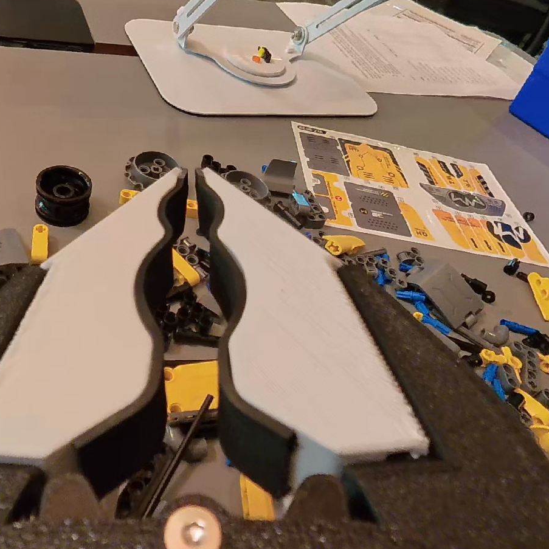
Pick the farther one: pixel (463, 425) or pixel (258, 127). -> pixel (258, 127)
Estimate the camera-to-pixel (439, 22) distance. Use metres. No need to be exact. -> 0.78
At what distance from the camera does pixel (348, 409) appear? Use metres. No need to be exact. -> 0.07
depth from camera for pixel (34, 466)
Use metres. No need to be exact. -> 0.06
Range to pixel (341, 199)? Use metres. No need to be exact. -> 0.37
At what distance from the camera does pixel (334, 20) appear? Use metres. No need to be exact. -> 0.46
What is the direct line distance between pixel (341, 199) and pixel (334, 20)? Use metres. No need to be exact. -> 0.21
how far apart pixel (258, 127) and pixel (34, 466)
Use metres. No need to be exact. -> 0.37
